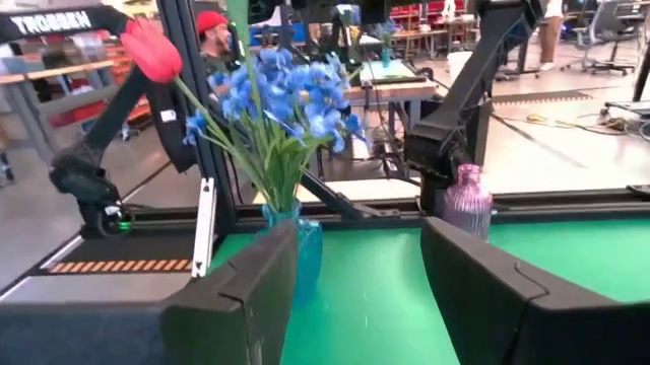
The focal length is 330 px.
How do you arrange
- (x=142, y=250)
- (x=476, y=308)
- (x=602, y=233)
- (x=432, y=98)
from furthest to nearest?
(x=432, y=98) > (x=142, y=250) > (x=602, y=233) > (x=476, y=308)

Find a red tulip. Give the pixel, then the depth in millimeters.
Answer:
(150,50), 260 millimeters

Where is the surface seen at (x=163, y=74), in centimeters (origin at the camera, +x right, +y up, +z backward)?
(-13.2, 8.7, -26.8)

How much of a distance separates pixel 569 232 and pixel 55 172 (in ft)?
2.656

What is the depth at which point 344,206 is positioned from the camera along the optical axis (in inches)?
20.93

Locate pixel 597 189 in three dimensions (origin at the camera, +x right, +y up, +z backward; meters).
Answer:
(0.463, -0.014, -0.552)

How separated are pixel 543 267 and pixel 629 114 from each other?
383.4 cm

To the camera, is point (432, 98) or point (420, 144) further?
point (432, 98)

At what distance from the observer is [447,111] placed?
48.7cm

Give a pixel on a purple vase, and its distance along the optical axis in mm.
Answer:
[466, 203], 422 mm

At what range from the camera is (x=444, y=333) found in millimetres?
350

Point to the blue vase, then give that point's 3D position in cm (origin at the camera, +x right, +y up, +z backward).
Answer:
(309, 251), at (-1.8, -8.3, -38.3)

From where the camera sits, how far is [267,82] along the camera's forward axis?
0.296m

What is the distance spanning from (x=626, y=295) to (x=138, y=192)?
3.140 m

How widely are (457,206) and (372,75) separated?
67.55 inches

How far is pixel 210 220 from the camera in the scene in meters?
0.508

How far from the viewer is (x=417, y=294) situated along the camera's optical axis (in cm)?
40.2

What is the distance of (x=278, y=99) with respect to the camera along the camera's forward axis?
29.0 cm

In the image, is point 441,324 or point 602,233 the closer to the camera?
point 441,324

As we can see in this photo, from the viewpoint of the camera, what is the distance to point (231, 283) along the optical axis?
65 mm
